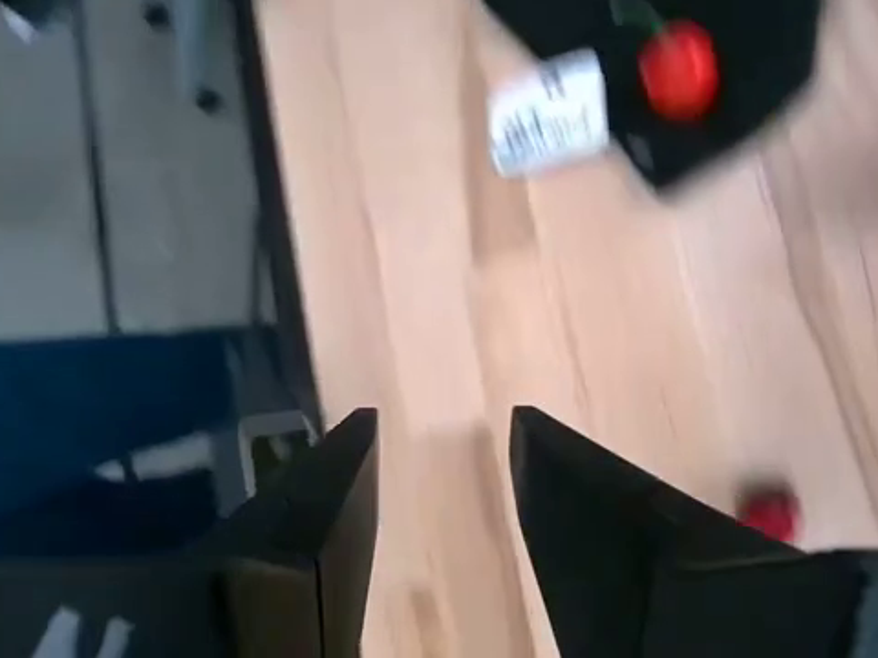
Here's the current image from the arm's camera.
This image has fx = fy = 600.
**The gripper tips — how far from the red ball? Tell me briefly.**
Distance from the fingertips to the red ball: 16.8 centimeters.

